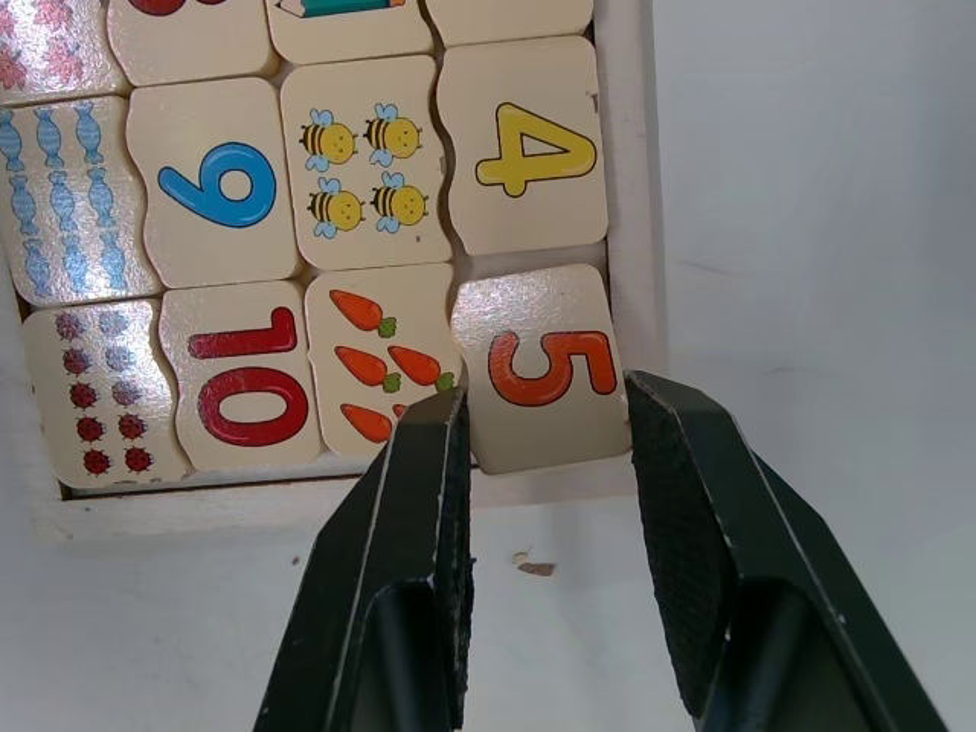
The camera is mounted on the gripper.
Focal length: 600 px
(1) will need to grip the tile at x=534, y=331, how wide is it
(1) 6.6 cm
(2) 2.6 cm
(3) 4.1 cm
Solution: 2
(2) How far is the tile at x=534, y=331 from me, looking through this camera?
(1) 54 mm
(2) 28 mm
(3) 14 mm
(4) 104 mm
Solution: 4
